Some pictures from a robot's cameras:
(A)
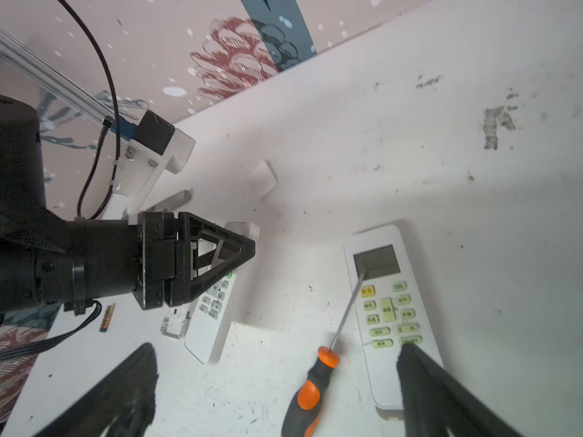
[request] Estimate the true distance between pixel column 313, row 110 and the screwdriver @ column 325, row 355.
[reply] 0.311 m
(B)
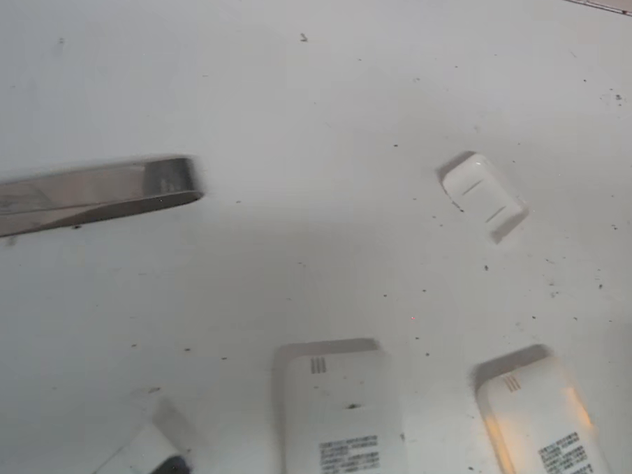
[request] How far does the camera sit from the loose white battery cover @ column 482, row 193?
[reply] 0.300 m
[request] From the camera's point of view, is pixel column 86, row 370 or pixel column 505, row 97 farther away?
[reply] pixel column 505, row 97
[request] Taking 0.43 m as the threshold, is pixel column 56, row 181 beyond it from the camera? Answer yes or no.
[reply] no
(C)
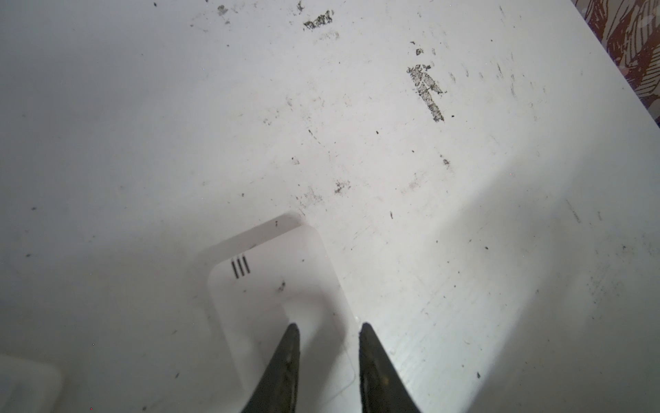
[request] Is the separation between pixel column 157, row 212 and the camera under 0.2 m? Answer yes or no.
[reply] yes
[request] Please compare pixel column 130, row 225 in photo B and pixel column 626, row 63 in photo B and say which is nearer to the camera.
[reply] pixel column 130, row 225 in photo B
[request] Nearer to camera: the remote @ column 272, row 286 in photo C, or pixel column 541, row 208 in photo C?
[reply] the remote @ column 272, row 286 in photo C
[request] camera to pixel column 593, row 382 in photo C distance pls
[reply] 0.160 m
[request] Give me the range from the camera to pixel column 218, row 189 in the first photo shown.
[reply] 0.421 m
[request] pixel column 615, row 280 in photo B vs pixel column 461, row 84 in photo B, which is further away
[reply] pixel column 461, row 84 in photo B
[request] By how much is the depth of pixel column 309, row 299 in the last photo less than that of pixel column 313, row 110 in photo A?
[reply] 0.272 m
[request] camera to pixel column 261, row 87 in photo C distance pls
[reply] 0.138 m
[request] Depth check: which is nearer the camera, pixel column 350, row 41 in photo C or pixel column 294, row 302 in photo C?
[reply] pixel column 294, row 302 in photo C
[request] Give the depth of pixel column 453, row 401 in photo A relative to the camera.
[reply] 0.069 m
